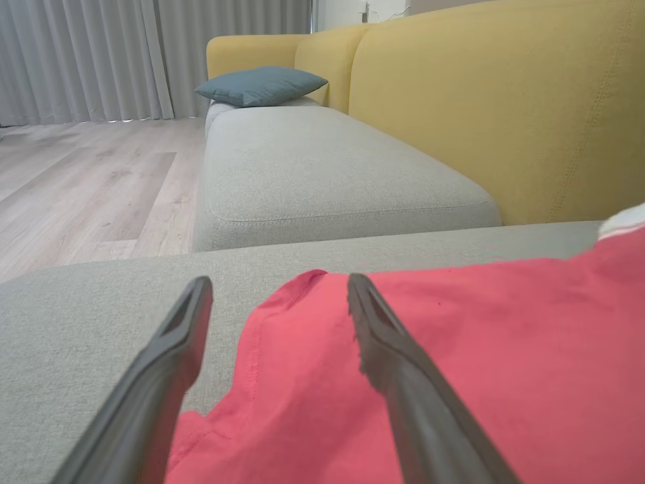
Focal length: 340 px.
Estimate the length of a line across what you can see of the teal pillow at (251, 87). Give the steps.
Real size ≈ 62.8 cm
Edge pixels: (199, 93), (325, 79)
Size in pixels = √((325 − 199)² + (93 − 79)²) = 127 px
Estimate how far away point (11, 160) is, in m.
2.16
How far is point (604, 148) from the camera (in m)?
0.52
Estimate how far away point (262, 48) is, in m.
2.46
